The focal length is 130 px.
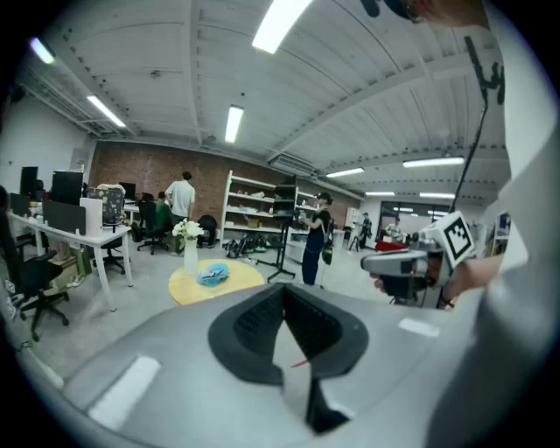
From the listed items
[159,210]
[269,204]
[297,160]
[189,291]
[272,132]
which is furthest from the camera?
[269,204]

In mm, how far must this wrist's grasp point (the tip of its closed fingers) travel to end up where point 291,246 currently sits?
3383

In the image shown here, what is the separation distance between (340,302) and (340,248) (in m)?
5.689

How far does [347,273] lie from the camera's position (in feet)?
8.922

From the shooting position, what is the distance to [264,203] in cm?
413.0

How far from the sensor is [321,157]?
352.4cm

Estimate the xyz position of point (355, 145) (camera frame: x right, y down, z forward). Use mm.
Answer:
(1667, -1560, 2486)

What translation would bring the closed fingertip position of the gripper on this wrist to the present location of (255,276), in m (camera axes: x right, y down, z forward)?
(-0.185, 0.388, 0.783)

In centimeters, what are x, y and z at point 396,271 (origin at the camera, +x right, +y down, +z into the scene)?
(18.0, 8.6, 15.5)

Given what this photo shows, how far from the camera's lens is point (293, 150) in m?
3.417

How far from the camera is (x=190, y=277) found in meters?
0.697

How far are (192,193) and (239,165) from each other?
1.955 meters

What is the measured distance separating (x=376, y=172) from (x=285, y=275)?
4.037 metres

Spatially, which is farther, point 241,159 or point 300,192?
point 300,192

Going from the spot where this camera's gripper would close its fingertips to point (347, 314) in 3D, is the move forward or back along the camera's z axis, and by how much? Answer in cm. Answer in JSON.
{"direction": "back", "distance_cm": 5.5}

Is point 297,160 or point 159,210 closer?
point 159,210

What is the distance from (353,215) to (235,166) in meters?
5.433

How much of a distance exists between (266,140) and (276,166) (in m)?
1.188

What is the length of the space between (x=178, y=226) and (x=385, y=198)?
7.197m

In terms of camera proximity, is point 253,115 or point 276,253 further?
point 276,253

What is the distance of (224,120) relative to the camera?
2307mm

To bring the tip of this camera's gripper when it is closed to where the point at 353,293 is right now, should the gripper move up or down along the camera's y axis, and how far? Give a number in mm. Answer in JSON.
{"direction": "down", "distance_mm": 1273}

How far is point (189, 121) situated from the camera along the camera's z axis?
2228mm

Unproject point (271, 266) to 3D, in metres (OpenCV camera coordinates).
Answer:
(-0.184, 1.064, 2.660)

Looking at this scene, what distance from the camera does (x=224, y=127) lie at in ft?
8.440

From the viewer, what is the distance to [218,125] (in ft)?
8.196

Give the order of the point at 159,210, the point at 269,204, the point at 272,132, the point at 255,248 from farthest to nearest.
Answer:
the point at 269,204
the point at 255,248
the point at 272,132
the point at 159,210
